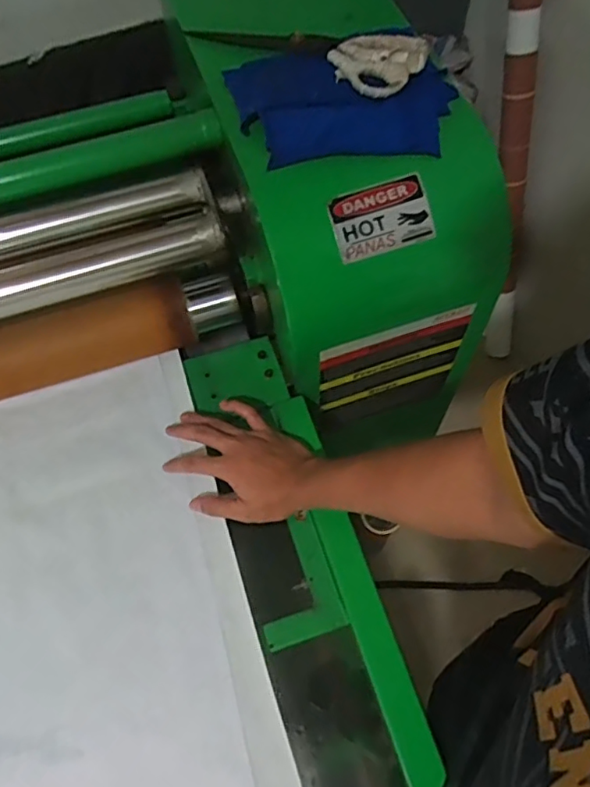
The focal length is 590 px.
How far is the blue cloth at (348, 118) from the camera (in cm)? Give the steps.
Opposite edges: (238, 112), (458, 96)
Actual span ~ 24.3 cm
Span in pixels = sqrt((458 - 238)**2 + (112 - 96)**2) = 221 px
Distance = focal length * actual span / span in pixels = 590 * 24.3 / 221 = 64.9 cm
